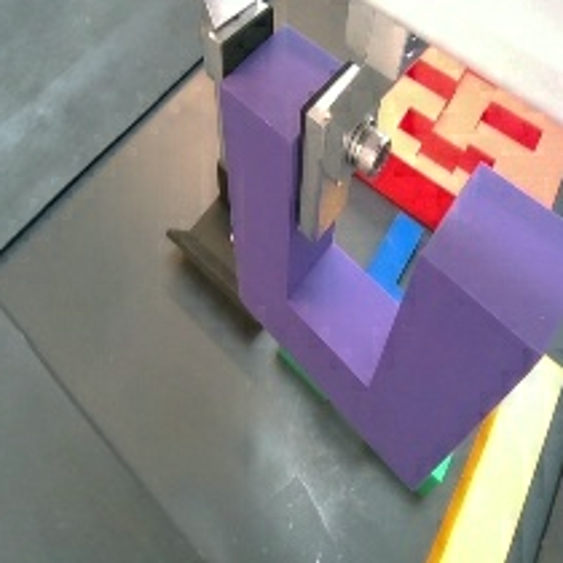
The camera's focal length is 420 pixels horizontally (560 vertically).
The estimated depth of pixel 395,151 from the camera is 46 cm.
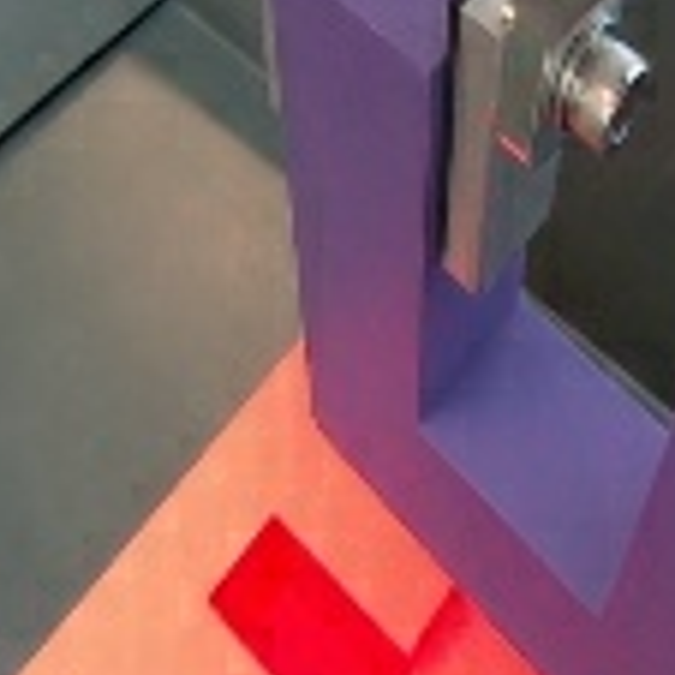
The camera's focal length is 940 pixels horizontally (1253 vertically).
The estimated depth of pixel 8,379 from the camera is 43 cm.
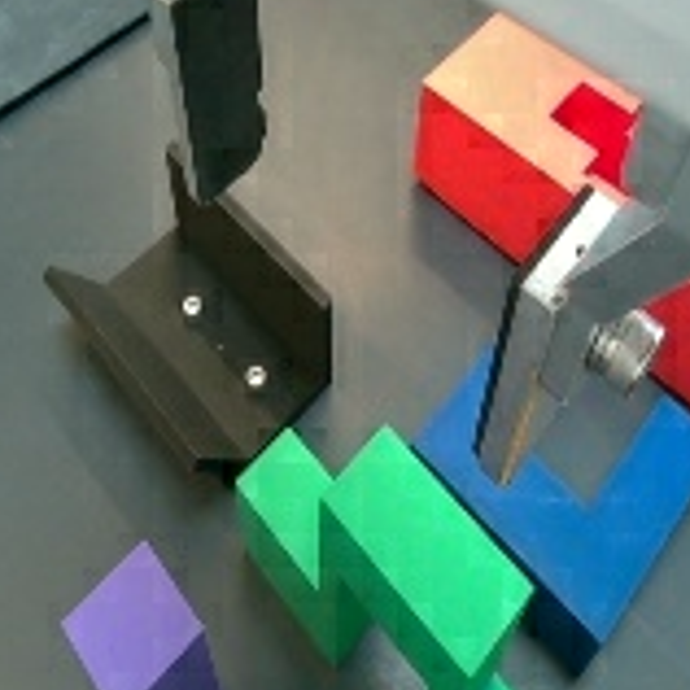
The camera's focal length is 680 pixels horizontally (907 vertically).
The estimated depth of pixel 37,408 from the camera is 34 cm.
